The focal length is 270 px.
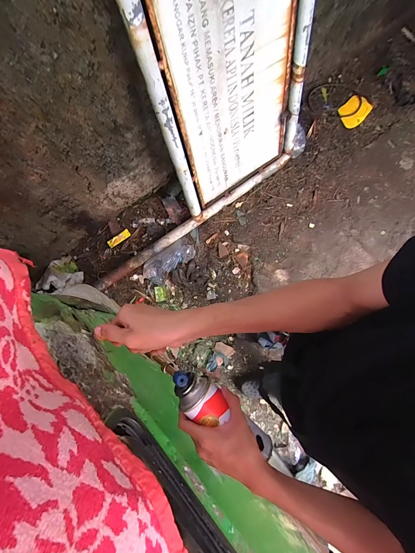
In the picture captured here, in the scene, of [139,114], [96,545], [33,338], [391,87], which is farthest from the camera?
[391,87]

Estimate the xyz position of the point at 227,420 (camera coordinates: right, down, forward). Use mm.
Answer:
(31, 220, 411)

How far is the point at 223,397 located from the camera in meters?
0.42

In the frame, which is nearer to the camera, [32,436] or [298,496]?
[32,436]

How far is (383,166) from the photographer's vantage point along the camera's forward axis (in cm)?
148.4

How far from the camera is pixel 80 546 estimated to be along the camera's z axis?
21.8 cm

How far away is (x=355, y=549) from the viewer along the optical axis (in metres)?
0.33

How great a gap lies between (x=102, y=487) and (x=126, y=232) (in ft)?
4.06

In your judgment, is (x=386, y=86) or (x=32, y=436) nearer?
(x=32, y=436)

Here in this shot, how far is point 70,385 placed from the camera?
33.0cm

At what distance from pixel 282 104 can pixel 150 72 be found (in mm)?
641

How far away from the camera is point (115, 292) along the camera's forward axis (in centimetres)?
138.4

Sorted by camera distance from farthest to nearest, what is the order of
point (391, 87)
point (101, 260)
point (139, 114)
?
1. point (391, 87)
2. point (101, 260)
3. point (139, 114)

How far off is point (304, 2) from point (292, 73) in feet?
0.67

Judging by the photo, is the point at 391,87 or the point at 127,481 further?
the point at 391,87

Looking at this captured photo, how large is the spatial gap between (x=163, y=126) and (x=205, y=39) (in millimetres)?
269

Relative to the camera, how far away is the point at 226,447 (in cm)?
38.1

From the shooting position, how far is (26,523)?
19.8 cm

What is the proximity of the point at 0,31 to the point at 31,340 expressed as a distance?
711 mm

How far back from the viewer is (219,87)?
37.49 inches

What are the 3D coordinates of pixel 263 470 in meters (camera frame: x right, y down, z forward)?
(0.077, 0.267, 0.371)

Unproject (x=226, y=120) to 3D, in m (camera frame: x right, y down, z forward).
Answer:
(0.074, -0.623, 1.076)

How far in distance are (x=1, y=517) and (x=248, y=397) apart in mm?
1226
